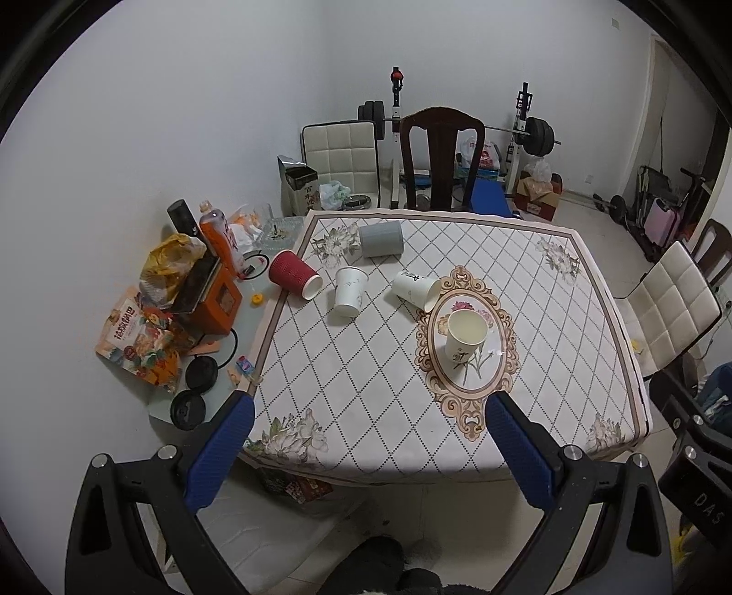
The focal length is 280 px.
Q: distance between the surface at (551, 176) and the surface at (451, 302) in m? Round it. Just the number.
2.32
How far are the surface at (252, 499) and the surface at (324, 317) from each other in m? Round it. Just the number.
0.50
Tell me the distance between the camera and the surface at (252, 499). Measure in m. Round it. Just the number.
0.54
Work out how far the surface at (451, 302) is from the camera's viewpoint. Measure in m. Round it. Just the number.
0.60
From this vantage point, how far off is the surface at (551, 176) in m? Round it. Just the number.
1.93
